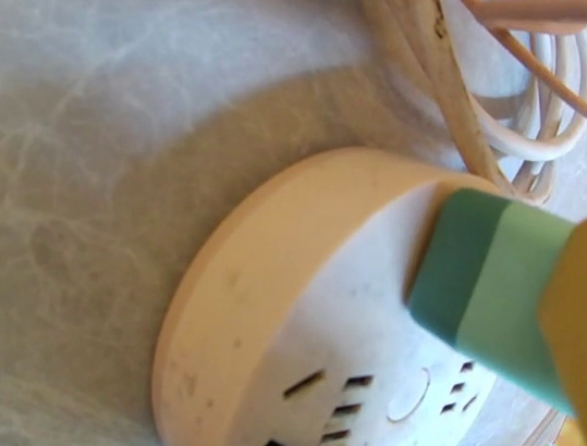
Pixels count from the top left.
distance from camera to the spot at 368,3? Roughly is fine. About 0.09 meters.
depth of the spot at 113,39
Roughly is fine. About 0.06 meters.
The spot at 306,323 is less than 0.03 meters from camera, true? No.
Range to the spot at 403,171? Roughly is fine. About 0.08 meters.
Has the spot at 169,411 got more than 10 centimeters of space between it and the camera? No.
